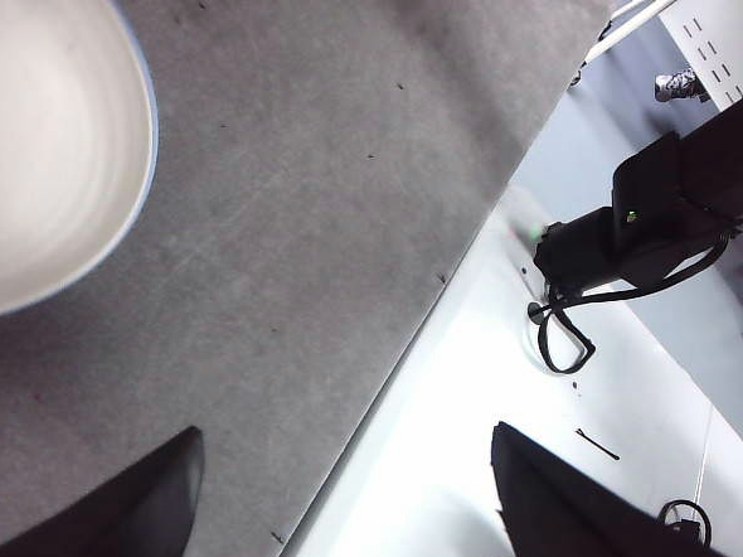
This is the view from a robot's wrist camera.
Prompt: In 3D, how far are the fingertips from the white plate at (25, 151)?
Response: 24.0 cm, roughly.

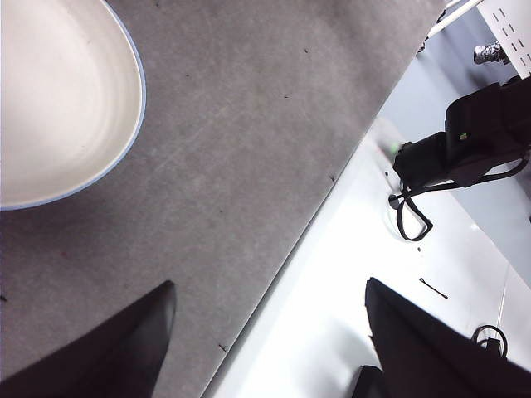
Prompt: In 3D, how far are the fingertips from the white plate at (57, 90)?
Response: 24.4 cm, roughly.

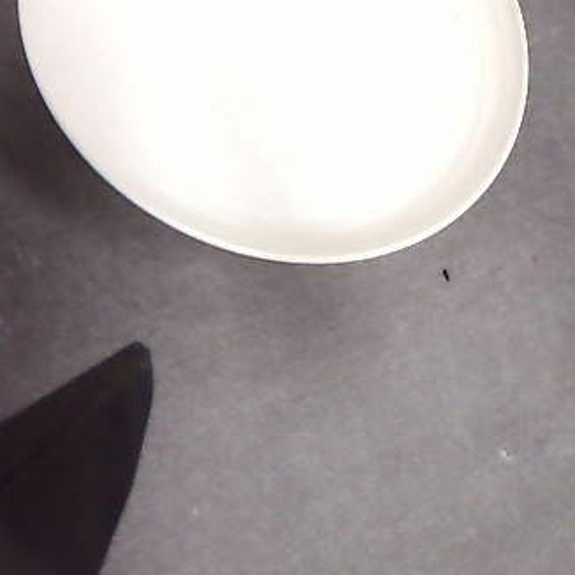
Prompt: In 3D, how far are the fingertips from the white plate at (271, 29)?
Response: 24.0 cm, roughly.

